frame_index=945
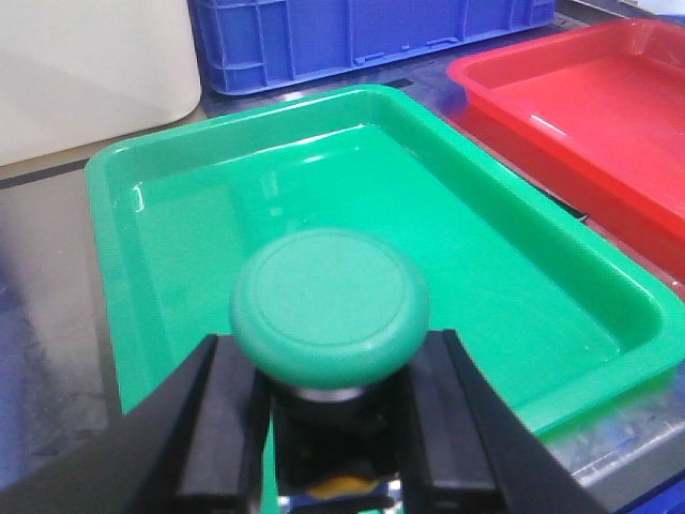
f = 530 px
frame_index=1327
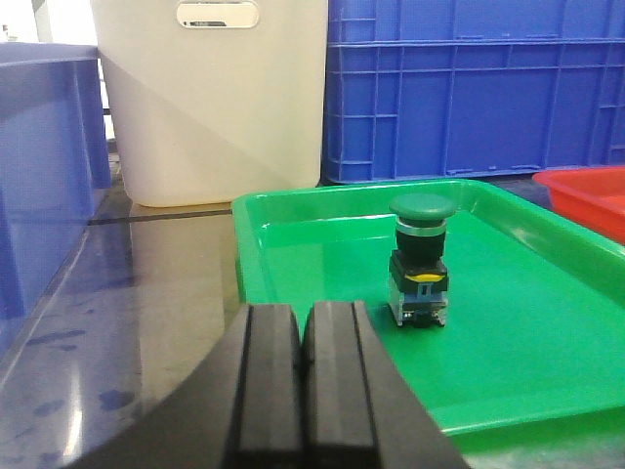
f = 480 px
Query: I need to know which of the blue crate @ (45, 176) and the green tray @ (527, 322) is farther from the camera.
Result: blue crate
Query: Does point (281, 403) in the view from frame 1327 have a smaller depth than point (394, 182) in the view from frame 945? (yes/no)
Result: Yes
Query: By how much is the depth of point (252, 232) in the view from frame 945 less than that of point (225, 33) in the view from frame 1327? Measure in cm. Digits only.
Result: 10.7
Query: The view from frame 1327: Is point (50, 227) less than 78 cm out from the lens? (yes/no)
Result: Yes
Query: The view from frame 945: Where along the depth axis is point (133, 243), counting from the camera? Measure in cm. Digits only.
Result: 34.1
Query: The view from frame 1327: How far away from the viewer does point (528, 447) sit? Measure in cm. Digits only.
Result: 19.0
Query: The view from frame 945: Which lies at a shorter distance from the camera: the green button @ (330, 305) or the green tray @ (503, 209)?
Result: green button
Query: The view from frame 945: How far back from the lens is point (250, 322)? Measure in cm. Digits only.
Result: 8.8
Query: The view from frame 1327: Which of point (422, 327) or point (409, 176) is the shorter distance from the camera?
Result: point (422, 327)
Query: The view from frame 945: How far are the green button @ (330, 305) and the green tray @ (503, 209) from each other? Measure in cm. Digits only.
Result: 27.5
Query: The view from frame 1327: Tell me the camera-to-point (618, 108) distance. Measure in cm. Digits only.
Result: 61.6
